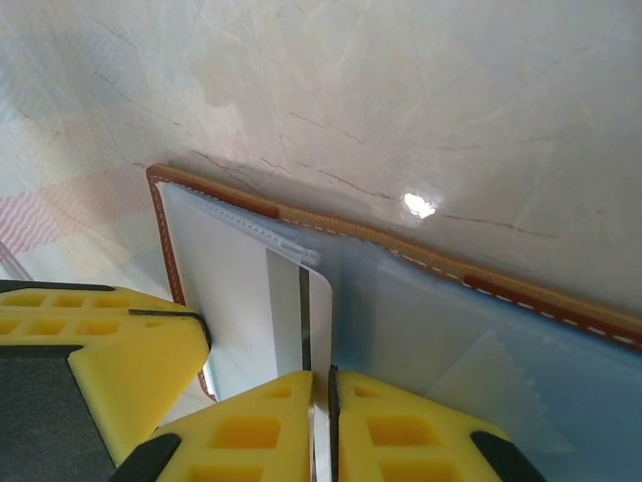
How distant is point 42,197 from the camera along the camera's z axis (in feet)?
0.78

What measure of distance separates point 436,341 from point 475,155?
33 millimetres

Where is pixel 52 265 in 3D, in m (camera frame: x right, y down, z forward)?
(-0.202, 0.018, 0.299)

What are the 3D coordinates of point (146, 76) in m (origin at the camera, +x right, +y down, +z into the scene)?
(-0.047, -0.046, 0.110)

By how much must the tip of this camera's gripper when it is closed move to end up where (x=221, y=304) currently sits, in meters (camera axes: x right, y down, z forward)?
(-0.030, -0.016, 0.025)

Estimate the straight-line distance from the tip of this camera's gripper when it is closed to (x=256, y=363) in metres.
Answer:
0.03

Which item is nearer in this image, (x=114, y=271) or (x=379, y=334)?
(x=379, y=334)

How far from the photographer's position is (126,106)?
124 mm

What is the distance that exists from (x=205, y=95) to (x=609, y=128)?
3.26 inches

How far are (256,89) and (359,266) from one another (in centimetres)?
4.4

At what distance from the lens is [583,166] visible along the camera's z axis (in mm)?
52

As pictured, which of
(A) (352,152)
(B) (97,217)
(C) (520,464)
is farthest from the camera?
(B) (97,217)

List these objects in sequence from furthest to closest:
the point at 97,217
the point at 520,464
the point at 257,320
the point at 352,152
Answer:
the point at 97,217 > the point at 257,320 > the point at 352,152 > the point at 520,464

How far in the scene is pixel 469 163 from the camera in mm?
61

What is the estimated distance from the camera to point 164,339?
0.11m

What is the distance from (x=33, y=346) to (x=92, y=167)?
9.3cm

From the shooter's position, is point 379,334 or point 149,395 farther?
point 149,395

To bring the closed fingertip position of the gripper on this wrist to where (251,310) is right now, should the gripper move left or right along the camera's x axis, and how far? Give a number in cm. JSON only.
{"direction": "left", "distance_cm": 1.9}

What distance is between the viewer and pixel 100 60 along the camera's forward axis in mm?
123

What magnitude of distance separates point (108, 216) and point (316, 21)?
0.471 ft

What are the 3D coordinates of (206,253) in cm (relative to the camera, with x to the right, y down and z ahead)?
(-3.1, 0.3, 11.2)

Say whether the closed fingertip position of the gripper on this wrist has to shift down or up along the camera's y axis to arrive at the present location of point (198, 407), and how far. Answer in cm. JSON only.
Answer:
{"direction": "down", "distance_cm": 5.1}

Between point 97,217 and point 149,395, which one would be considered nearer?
point 149,395

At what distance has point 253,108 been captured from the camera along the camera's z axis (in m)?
0.09

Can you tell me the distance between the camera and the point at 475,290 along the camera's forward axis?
0.07 m

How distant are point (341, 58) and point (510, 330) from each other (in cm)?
5.3

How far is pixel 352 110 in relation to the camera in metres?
0.07
